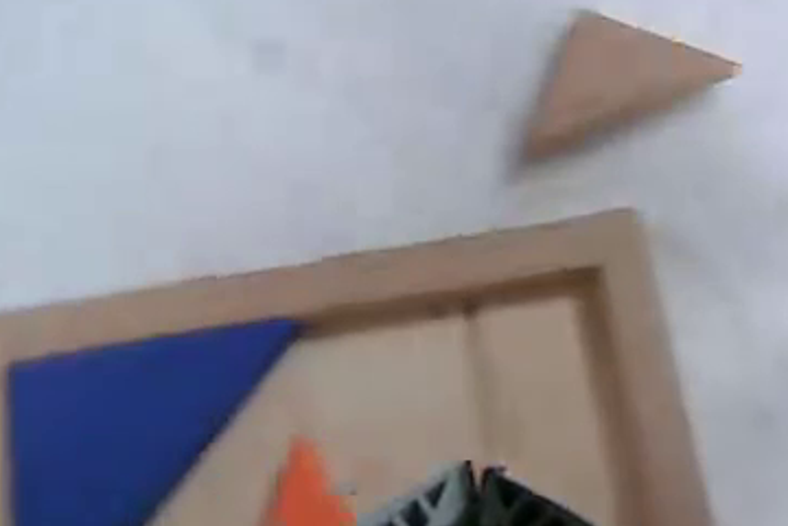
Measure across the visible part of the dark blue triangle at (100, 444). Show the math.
Physical size ≈ 3.6 cm
Endpoints: (10, 372), (166, 496)
Apparent size = √((166 - 10)² + (496 - 372)²) = 199 px
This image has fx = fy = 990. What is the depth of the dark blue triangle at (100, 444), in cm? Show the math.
Distance = focal length · physical size / apparent size = 990 · 3.6 / 199 = 17.9 cm
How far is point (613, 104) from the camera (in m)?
0.207
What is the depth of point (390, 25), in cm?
21.1
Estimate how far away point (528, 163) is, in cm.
20.3
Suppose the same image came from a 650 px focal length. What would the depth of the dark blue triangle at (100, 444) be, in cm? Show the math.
Distance = focal length · physical size / apparent size = 650 · 3.6 / 199 = 11.8 cm
